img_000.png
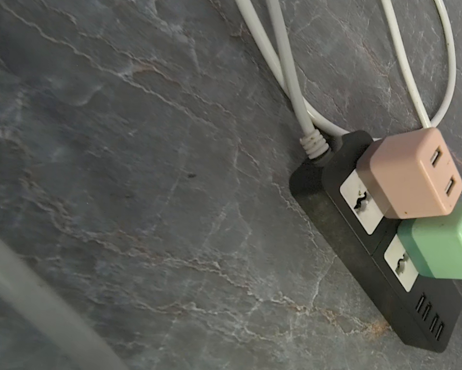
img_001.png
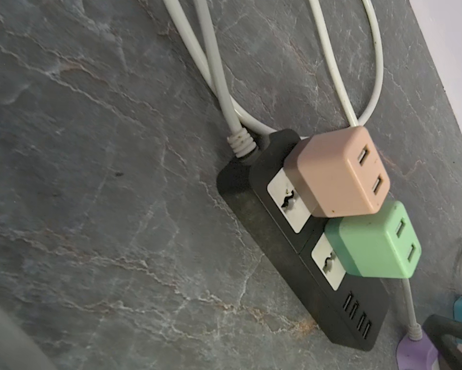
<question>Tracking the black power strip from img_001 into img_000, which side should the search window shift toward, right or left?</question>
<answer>right</answer>
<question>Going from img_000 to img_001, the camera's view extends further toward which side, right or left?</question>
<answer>right</answer>
